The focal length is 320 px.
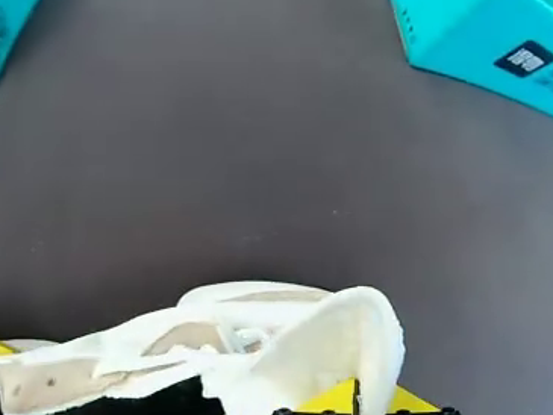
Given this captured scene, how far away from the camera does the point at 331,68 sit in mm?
251

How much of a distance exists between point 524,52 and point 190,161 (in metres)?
0.31

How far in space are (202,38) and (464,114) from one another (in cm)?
25.6

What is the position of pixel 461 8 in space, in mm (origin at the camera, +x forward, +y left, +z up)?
(194, -132, 174)

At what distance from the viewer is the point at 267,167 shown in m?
0.22

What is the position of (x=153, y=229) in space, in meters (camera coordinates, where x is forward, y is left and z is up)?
(0.197, 0.080, -0.011)

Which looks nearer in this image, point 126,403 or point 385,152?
point 126,403

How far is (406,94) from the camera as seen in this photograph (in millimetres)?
262

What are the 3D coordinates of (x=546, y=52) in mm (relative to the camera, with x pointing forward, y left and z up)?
(203, -241, 172)

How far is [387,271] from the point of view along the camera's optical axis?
0.710ft

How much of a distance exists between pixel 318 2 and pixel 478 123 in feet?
0.67

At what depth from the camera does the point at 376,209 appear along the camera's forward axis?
8.93 inches

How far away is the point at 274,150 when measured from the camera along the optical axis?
0.22 m

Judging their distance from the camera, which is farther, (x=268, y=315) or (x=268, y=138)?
(x=268, y=138)

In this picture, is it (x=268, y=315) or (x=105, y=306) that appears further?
(x=105, y=306)

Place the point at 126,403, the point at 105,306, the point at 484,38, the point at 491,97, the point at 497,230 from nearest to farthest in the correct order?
the point at 126,403, the point at 105,306, the point at 484,38, the point at 497,230, the point at 491,97

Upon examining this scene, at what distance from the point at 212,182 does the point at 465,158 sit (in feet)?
0.73

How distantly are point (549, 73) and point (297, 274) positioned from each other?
0.34 m

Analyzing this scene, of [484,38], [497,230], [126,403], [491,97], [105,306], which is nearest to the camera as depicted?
[126,403]

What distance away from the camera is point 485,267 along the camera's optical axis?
0.767 ft

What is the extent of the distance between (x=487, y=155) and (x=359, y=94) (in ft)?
0.48

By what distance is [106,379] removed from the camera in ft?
0.46

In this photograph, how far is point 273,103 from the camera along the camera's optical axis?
9.18 inches
